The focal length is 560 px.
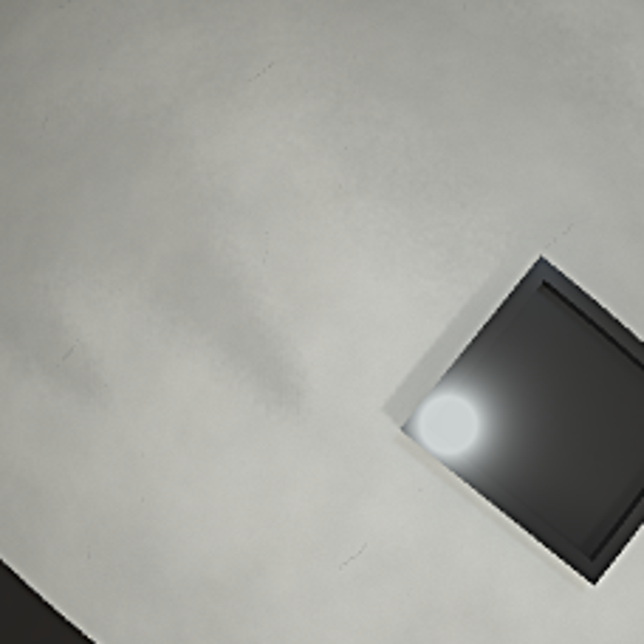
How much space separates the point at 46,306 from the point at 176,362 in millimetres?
83

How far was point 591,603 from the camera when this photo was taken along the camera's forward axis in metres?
0.201

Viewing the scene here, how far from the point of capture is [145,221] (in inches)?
10.52

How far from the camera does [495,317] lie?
0.726 feet

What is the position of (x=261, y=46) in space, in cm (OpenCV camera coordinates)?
(-3.6, -14.6, 27.6)

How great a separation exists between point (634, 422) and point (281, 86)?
0.229 metres

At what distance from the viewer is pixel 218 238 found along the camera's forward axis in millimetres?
258

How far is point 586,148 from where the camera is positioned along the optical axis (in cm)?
23.9

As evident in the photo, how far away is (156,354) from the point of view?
25.4 centimetres

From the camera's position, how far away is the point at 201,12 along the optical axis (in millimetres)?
289

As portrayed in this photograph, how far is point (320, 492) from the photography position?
230mm

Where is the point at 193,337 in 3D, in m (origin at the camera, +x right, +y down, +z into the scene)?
(-0.058, 0.006, 0.252)
